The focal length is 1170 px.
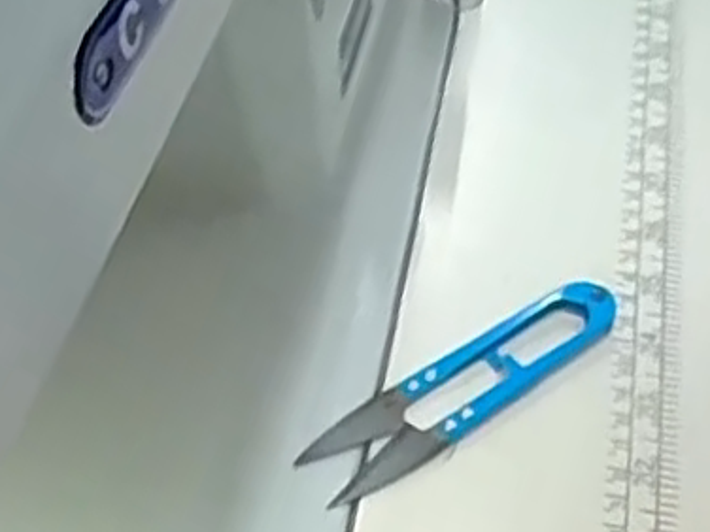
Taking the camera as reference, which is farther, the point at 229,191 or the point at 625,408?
the point at 229,191

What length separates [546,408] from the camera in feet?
1.250

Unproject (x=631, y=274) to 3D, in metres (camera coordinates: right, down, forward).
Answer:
(0.099, 0.003, 0.418)

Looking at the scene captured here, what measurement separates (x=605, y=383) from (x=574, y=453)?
0.088 ft

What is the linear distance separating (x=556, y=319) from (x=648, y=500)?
0.072 meters

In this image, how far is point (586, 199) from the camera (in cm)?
72.9

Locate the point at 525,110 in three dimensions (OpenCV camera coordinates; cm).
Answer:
(10.1, -9.2, 68.9)

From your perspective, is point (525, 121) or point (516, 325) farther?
point (525, 121)

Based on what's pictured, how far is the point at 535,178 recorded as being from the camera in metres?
0.721

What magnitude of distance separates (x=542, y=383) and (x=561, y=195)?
14.18 inches

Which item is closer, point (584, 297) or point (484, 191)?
point (584, 297)

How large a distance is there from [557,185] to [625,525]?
0.393 m

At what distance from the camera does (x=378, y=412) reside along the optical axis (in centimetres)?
38.2

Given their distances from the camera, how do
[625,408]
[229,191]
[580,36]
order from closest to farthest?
1. [625,408]
2. [229,191]
3. [580,36]

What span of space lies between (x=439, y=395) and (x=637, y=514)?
0.241ft

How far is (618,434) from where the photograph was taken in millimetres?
376

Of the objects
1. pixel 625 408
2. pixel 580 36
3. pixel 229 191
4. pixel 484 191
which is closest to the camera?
pixel 625 408

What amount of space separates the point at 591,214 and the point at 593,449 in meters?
0.377

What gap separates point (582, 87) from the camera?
2.209ft

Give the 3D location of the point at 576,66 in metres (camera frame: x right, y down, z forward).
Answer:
(0.126, -0.113, 0.666)

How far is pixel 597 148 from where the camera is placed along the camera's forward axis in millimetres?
704

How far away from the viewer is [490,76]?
67.8 cm

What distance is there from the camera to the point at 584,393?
0.385 m
